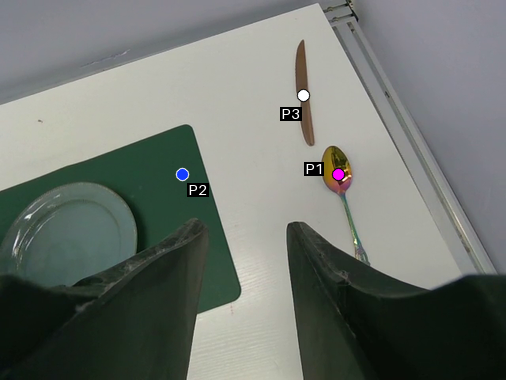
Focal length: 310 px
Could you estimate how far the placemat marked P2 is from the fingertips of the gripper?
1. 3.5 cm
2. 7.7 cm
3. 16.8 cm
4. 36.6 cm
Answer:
4
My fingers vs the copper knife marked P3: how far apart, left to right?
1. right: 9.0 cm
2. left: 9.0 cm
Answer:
1
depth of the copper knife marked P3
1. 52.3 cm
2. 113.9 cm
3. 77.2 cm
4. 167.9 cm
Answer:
1
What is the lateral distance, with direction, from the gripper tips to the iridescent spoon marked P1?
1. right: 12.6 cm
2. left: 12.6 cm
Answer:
1
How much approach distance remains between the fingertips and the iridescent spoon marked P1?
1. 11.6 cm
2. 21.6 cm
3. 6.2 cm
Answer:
2
